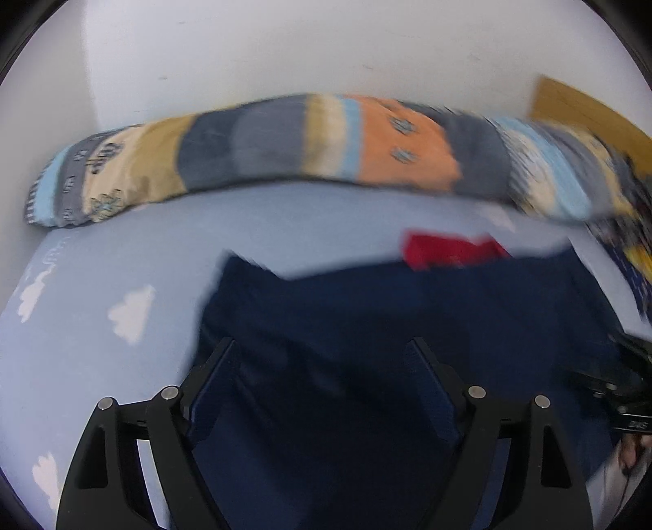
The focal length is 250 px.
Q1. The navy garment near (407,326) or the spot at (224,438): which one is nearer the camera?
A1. The spot at (224,438) is closer.

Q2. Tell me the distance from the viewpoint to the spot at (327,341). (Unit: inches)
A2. That's 8.1 in.

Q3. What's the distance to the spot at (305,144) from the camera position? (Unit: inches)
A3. Somewhere near 13.9 in.

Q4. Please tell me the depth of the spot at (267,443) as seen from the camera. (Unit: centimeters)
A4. About 14.7 cm from the camera.

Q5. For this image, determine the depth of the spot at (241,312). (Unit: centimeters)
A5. It's roughly 22.1 cm from the lens.

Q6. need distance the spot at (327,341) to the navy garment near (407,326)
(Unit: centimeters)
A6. I get 7.5 cm.

